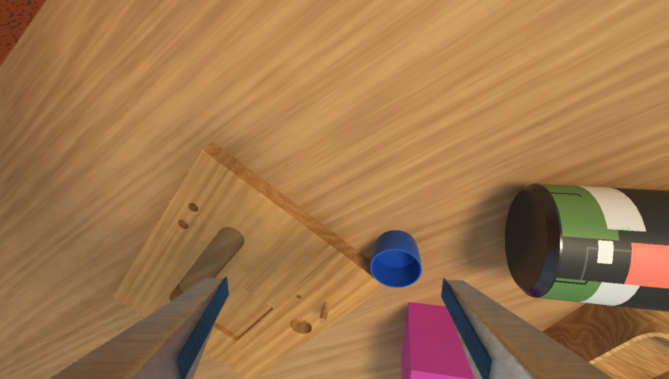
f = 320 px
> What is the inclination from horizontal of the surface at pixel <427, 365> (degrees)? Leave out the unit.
90
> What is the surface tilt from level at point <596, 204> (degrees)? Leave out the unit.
73
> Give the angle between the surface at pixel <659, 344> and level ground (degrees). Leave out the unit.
0
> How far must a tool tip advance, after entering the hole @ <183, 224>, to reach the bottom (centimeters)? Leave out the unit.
0.6
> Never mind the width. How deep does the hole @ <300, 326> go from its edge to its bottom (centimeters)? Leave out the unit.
1.2
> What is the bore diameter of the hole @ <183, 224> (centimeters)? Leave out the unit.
0.9
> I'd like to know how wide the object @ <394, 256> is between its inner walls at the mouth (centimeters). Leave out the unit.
3.4
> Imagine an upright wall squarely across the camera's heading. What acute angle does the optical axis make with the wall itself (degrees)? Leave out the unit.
30
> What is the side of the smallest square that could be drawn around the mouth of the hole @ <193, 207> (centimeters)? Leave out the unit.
0.8
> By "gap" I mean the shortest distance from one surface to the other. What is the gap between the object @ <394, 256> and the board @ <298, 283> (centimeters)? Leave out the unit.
0.7
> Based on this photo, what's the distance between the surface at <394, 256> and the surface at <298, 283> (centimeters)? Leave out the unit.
8.2
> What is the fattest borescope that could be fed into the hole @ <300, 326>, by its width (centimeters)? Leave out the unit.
2.0
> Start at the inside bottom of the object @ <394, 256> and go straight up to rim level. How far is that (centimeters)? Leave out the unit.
1.9
